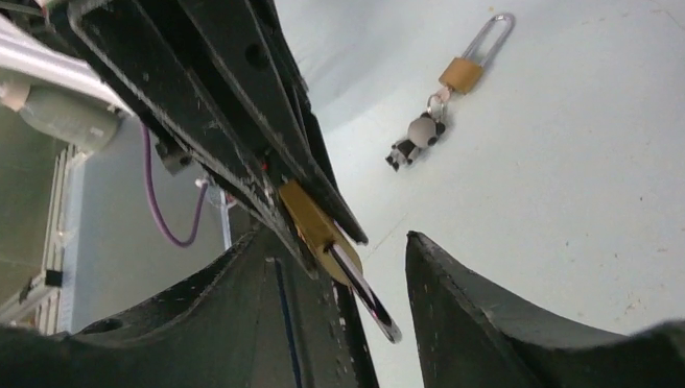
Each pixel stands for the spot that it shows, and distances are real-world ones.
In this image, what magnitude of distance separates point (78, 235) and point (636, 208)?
0.781 metres

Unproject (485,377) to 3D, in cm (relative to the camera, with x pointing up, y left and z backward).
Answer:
(-2.8, -2.2, -6.9)

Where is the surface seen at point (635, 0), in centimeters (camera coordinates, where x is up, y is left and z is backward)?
(14.6, -22.0, -33.5)

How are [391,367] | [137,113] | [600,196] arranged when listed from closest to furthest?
[137,113], [600,196], [391,367]

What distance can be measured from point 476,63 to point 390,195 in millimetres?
140

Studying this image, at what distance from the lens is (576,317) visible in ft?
0.959

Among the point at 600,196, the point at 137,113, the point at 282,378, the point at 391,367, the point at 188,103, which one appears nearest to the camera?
the point at 188,103

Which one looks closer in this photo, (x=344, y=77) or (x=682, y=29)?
(x=682, y=29)

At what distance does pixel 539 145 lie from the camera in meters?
0.342

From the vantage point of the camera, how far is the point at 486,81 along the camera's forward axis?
38.7cm

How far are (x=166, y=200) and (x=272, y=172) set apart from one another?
1.654ft

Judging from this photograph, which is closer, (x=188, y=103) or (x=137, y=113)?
(x=188, y=103)

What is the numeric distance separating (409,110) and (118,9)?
319 millimetres

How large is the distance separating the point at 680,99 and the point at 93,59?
342 mm

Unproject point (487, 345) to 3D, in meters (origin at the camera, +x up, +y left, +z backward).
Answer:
(-0.023, -0.022, -0.068)

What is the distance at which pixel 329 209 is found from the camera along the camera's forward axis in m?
0.173

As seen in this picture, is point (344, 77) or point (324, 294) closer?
point (324, 294)

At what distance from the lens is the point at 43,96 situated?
0.684 meters

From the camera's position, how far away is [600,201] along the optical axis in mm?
305

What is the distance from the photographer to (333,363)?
38.3 centimetres

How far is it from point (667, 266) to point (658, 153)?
0.074m

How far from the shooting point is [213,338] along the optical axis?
8.3cm

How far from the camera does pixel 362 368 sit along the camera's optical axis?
369 millimetres
